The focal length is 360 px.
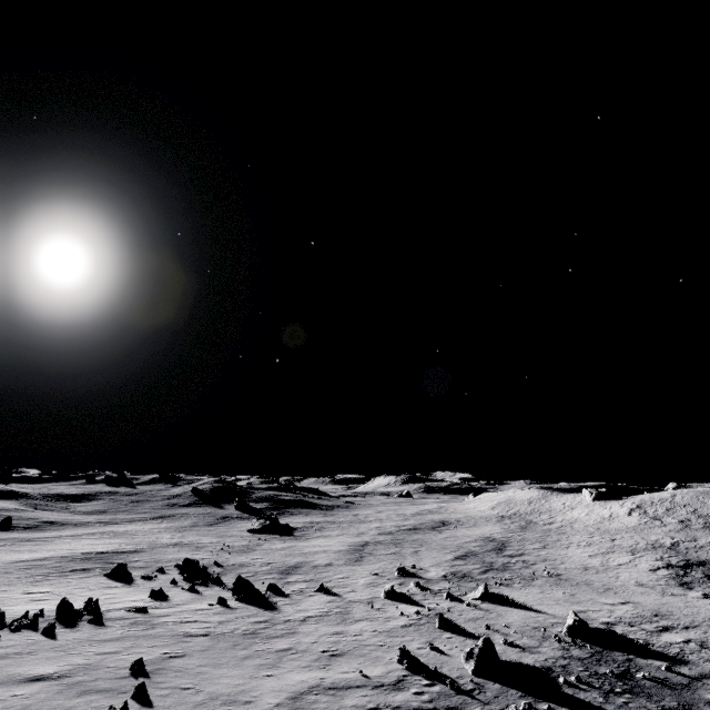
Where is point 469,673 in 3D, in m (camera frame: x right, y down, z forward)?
(4.80, 13.34, 14.85)

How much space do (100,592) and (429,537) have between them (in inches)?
1716

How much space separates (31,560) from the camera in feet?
120

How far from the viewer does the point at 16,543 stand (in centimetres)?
4578

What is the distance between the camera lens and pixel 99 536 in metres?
53.0

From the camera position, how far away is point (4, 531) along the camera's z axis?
181 feet

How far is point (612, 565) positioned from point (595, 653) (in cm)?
2526

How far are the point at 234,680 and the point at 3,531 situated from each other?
67863 millimetres

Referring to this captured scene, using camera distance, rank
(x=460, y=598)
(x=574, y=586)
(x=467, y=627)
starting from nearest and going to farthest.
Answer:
(x=467, y=627)
(x=460, y=598)
(x=574, y=586)

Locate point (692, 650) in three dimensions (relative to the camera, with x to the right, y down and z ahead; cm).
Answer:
(1692, 1481, 1778)

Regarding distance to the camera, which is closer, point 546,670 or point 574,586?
point 546,670

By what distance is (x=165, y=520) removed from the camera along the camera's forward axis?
75.2m

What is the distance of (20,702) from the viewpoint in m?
9.93

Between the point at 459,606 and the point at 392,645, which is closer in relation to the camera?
the point at 392,645

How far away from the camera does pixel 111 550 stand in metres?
42.6

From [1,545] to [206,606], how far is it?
41450 mm

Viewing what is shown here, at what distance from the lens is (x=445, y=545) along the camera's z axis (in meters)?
48.2

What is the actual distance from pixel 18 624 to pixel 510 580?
33056 millimetres

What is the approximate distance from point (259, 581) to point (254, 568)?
18.8 feet

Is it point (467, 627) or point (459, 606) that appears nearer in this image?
point (467, 627)

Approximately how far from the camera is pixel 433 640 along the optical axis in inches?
710

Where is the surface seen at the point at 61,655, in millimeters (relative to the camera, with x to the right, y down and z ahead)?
(-11230, 11484, 13586)

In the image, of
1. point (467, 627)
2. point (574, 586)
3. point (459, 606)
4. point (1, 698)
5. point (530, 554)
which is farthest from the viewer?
point (530, 554)
